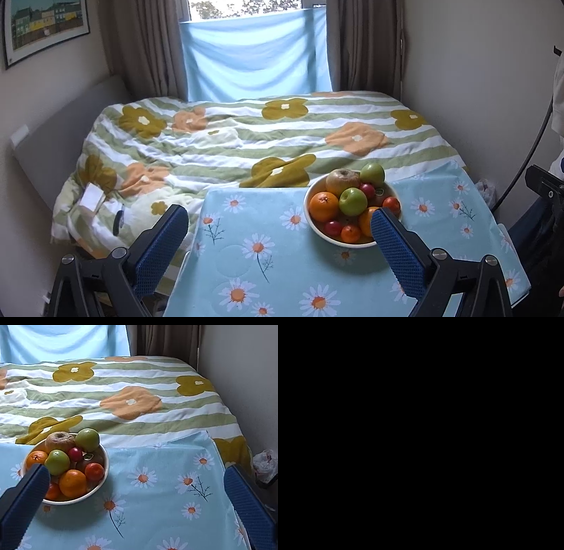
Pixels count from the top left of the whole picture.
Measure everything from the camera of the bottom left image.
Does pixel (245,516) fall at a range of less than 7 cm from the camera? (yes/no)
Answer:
No
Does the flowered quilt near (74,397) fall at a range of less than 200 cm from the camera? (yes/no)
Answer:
Yes
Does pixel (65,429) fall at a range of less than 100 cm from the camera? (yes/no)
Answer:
Yes
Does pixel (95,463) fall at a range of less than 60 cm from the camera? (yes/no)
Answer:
Yes
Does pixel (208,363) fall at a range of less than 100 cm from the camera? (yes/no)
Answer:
No
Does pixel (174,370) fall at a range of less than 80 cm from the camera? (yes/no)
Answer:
No
